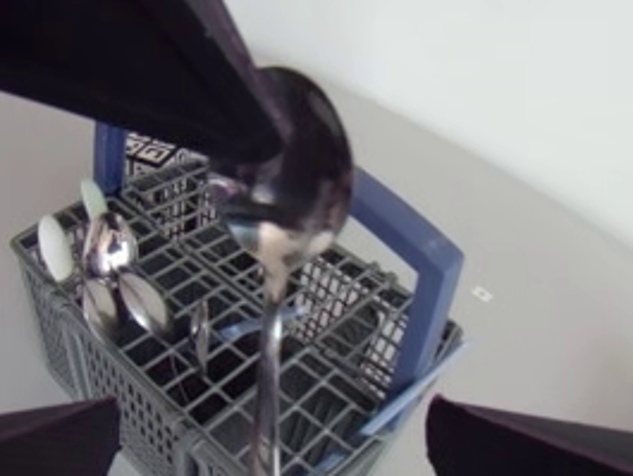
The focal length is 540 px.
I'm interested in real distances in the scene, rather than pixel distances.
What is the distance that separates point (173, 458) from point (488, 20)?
25.64 inches

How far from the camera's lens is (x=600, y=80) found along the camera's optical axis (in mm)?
602

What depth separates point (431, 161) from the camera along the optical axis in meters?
0.701

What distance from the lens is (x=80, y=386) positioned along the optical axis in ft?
1.013

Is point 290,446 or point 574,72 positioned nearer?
point 290,446

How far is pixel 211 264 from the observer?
28.6 centimetres

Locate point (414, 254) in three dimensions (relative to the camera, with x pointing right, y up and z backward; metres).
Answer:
(0.034, -0.006, -0.186)

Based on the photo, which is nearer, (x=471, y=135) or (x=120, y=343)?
(x=120, y=343)

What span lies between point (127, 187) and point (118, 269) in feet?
0.321

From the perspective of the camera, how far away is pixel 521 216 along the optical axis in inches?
25.21

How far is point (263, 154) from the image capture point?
0.110m

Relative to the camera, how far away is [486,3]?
65.4cm

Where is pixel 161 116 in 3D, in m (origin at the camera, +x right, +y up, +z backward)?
(-0.028, 0.022, -0.095)

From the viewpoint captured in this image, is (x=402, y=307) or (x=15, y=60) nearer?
(x=15, y=60)

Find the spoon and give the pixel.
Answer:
[292,192]

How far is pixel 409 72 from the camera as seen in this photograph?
0.770m

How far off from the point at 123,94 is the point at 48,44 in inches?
0.65

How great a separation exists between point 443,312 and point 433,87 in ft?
2.048
